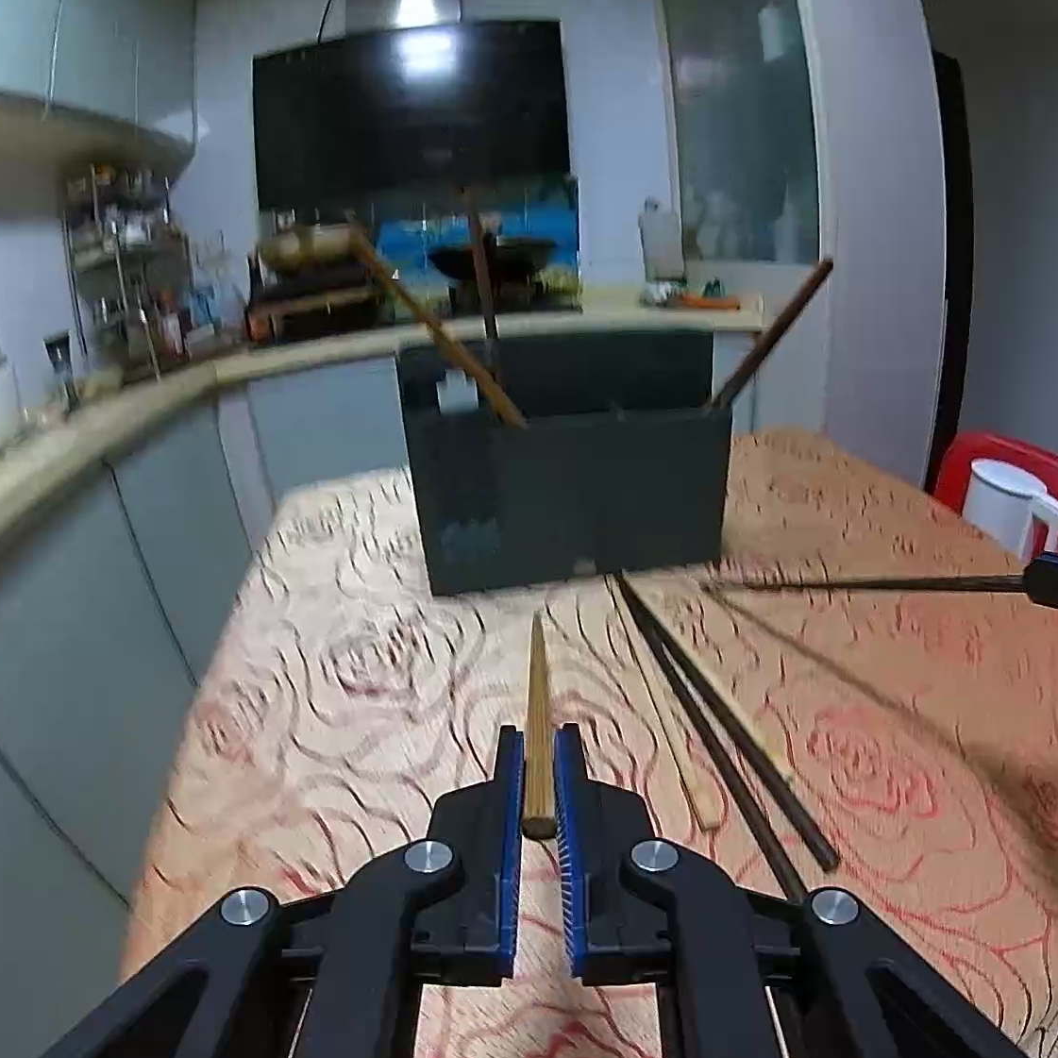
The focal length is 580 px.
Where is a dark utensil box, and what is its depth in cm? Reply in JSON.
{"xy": [612, 477], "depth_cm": 35.9}
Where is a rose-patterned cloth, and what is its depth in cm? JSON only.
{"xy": [1005, 783], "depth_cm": 20.9}
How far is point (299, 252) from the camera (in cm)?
106.7
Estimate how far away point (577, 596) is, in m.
0.38
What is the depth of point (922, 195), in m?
0.72
